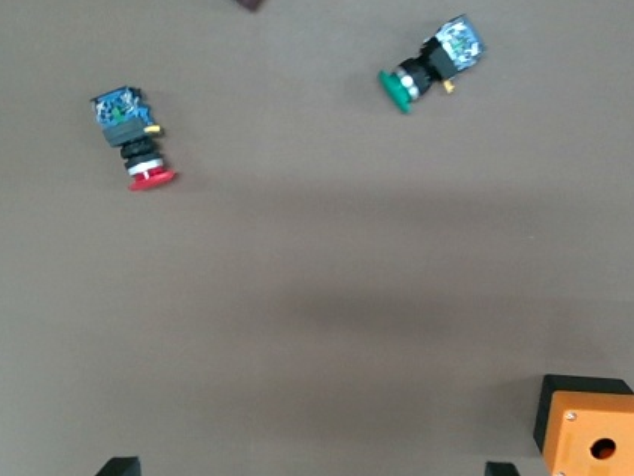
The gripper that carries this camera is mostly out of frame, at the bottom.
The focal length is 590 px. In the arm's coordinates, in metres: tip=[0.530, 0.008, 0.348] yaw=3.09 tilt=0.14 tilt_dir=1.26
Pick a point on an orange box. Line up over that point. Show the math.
Orange box: at (595, 428)
Spot straight below the gripper: (354, 228)
Gap right in the picture: about 0.202 m
Gap up in the picture: about -0.160 m
Picture right, in the arm's axes = (cos(yaw), sin(yaw)) = (cos(3.09), sin(3.09)) = (-0.999, 0.052)
Picture up, in the arm's axes = (-sin(yaw), cos(yaw)) = (-0.052, -0.999)
Move = gap right * picture right + gap up * picture up = 0.202 * (-0.999, 0.052) + (-0.160) * (-0.052, -0.999) = (-0.193, 0.170) m
Target = tip + move = (0.530, 0.008) + (-0.193, 0.170) = (0.337, 0.178) m
Length of the move = sqrt((-0.193)^2 + 0.170^2) = 0.257 m
Lined up before moving (within 0.02 m)? 0.257 >= 0.02, so no
